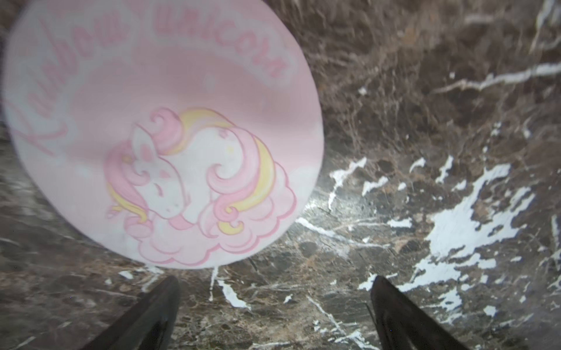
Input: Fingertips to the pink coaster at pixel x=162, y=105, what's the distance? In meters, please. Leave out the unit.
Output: 0.109
